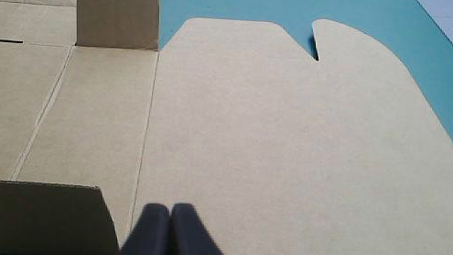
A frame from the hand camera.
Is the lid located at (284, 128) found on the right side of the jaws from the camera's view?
Yes
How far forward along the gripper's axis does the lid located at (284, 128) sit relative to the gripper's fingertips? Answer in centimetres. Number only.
28.7
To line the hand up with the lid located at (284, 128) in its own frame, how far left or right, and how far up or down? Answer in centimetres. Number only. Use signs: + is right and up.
(11.0, -8.7)
